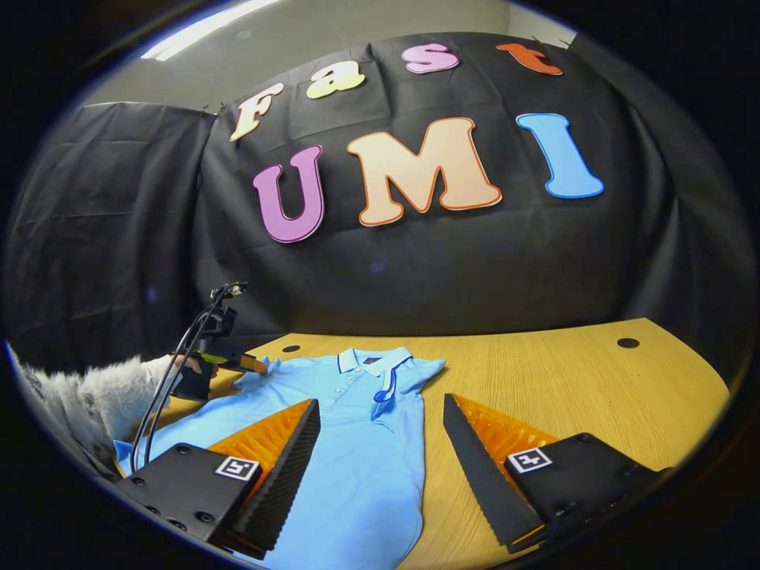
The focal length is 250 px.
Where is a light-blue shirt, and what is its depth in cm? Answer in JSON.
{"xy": [356, 464], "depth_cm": 23.1}
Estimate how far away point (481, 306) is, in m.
0.595
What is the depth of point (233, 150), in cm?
74.0
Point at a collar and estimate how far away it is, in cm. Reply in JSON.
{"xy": [352, 357], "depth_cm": 55.8}
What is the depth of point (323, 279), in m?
0.725
